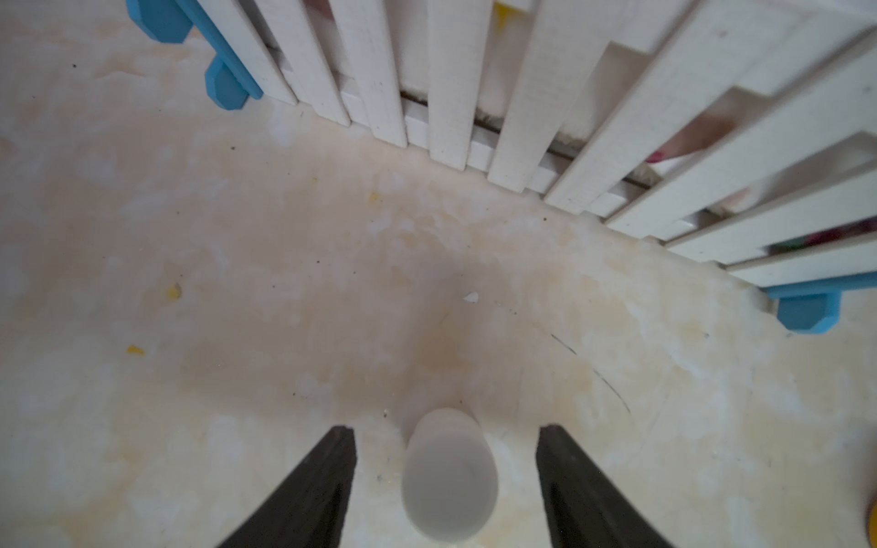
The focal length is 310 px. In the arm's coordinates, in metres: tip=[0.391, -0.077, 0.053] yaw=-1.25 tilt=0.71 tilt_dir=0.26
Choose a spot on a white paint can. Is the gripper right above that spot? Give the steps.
White paint can: at (448, 478)
Where the gripper would land: (441, 433)
Gap right in the image ≈ 0.003 m
Gap up in the image ≈ -0.014 m
Image right, in the arm's axes = (cos(yaw), sin(yaw)) = (cos(-1.25), sin(-1.25)) = (0.315, -0.949)
Image up, in the arm's axes = (-sin(yaw), cos(yaw)) = (0.949, 0.315)
Move = gap right · image right + gap up · image up = 0.003 · (0.315, -0.949) + (-0.014) · (0.949, 0.315) = (-0.012, -0.007) m
New position = tip + move = (0.391, -0.077) + (-0.012, -0.007) = (0.379, -0.084) m
Length of the move = √((-0.012)² + (-0.007)²) = 0.014 m
Lined up (within 0.02 m)? 0.014 < 0.02, so yes
